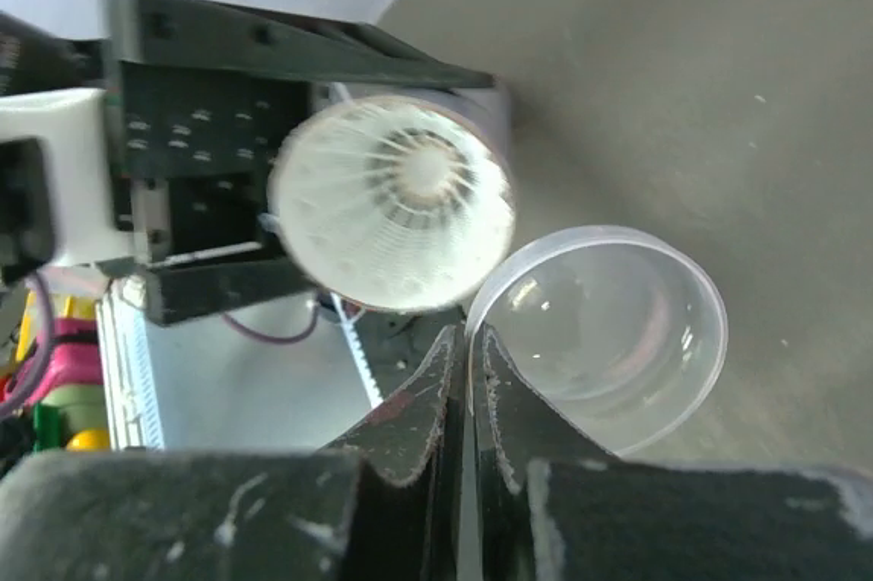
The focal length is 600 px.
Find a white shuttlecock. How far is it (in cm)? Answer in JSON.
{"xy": [393, 198], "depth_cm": 19.3}
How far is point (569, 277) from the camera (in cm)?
14.2
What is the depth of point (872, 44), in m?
0.377
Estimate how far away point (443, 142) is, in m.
0.182
